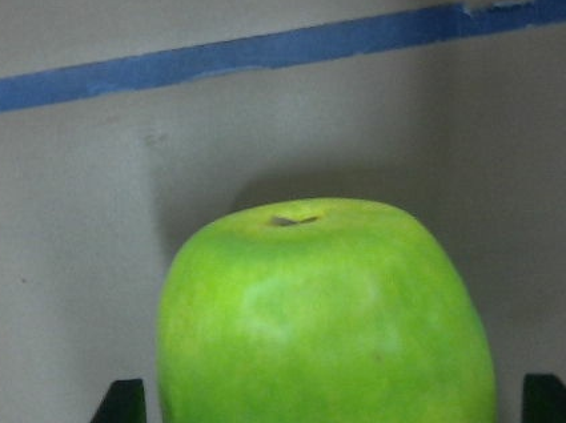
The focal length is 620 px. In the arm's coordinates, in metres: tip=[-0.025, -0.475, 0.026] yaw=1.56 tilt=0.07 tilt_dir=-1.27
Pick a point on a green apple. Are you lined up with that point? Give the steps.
Green apple: pixel (324, 359)
Spot straight below the gripper: (329, 391)
Gap right in the picture ≈ -0.001 m
Gap up in the picture ≈ 0.020 m
Picture right, in the arm's axes = (cos(yaw), sin(yaw)) = (cos(1.56), sin(1.56)) = (0.011, 1.000)
Picture up, in the arm's axes = (-sin(yaw), cos(yaw)) = (-1.000, 0.011)
Move = gap right × picture right + gap up × picture up = -0.001 × (0.011, 1.000) + 0.020 × (-1.000, 0.011) = (-0.020, -0.001) m
New position = tip + move = (-0.025, -0.475) + (-0.020, -0.001) = (-0.045, -0.476) m
Distance to move = √((-0.020)² + (-0.001)²) = 0.02002 m
Lined up (within 0.02 m)? 0.02002 ≥ 0.02, so no
